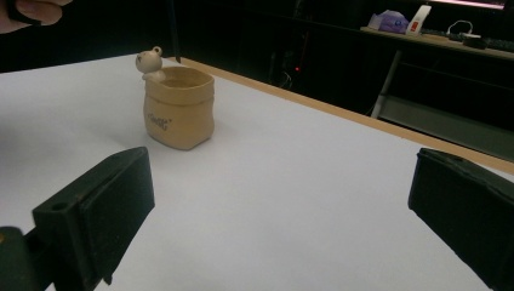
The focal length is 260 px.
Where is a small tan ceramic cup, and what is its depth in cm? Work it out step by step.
Position in the image: (178, 97)
Opposite edges: (144, 108), (212, 108)
Apparent size = 212 − 144 = 68 px
Real size ≈ 7.6 cm
Distance from the camera = focal length × real size / apparent size = 260 × 7.6 / 68 = 29.1 cm
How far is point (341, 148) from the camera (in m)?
0.350
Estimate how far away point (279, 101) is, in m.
0.468
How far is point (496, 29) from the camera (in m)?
1.338
